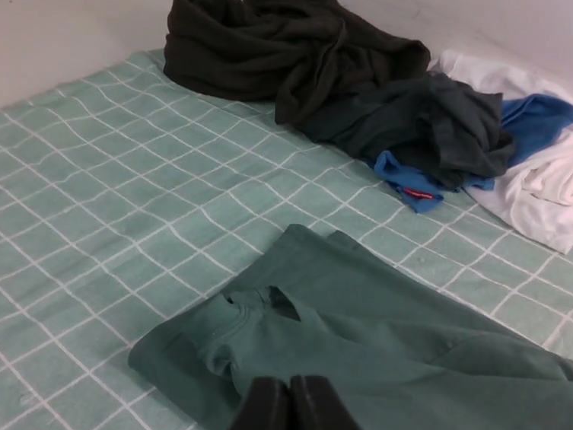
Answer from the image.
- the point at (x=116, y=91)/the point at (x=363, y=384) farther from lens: point at (x=116, y=91)
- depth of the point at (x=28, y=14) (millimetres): 1099
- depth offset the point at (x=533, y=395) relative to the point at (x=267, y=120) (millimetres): -385
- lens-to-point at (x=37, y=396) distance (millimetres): 507
